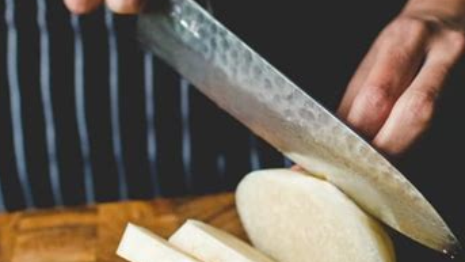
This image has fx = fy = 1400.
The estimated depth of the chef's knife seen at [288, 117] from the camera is 72.7 centimeters.
